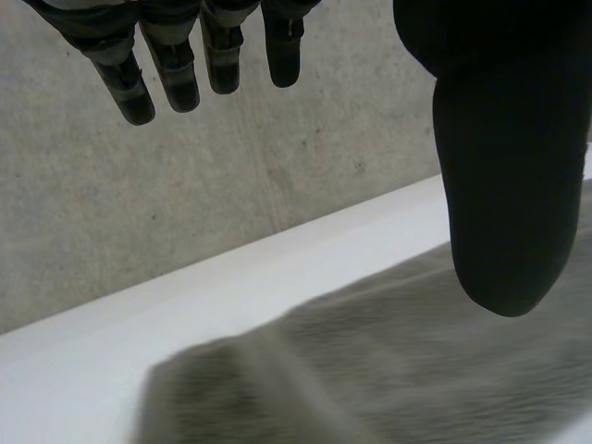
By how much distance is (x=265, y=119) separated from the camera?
2.073ft

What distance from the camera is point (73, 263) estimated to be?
1.836ft

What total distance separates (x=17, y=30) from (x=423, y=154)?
0.702 metres

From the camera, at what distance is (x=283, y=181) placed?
0.638 meters

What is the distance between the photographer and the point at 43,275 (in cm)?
55.0

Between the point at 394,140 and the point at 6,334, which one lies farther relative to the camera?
the point at 394,140

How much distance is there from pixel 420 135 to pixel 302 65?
0.261 metres

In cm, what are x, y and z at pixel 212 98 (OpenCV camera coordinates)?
(-14.2, -21.3, 60.9)

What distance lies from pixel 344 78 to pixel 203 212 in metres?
0.353

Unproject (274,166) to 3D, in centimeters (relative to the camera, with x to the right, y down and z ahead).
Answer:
(-3.9, -10.1, 63.4)

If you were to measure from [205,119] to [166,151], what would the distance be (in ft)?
0.273

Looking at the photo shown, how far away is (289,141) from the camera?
642mm

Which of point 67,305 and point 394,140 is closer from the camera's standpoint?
point 67,305

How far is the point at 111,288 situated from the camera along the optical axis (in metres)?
0.572

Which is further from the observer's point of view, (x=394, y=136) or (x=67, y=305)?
(x=394, y=136)

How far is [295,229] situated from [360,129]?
0.730 feet

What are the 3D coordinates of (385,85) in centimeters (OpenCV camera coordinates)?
(16.7, -26.4, 68.5)

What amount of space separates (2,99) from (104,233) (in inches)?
9.66

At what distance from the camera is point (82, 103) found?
56.4 cm

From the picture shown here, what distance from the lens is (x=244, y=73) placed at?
622mm

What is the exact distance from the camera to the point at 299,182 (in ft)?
2.116
